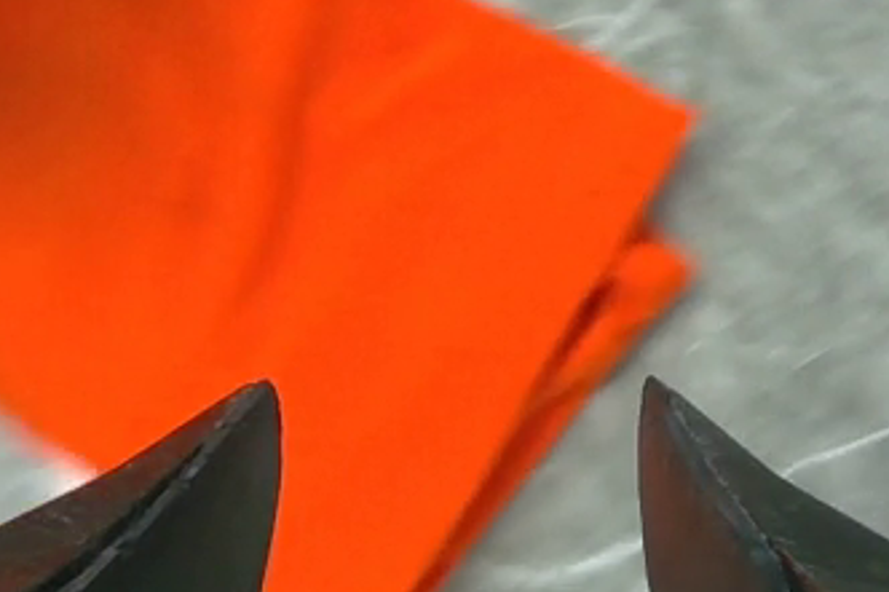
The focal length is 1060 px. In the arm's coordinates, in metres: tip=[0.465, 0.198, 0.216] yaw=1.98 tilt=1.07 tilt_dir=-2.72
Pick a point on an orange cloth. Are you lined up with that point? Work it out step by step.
Orange cloth: at (199, 151)
Where the gripper would land if lowered vertically: (496, 456)
Gap right in the image ≈ -0.104 m
Gap up in the image ≈ 0.105 m
Image right, in the arm's axes = (cos(yaw), sin(yaw)) = (cos(1.98), sin(1.98)) = (-0.398, 0.917)
Image up, in the arm's axes = (-sin(yaw), cos(yaw)) = (-0.917, -0.398)
Move = gap right × image right + gap up × image up = -0.104 × (-0.398, 0.917) + 0.105 × (-0.917, -0.398) = (-0.055, -0.137) m
Target = tip + move = (0.465, 0.198) + (-0.055, -0.137) = (0.410, 0.061) m
Length of the move = √((-0.055)² + (-0.137)²) = 0.148 m
Lined up (within 0.02 m)? 0.148 ≥ 0.02, so no
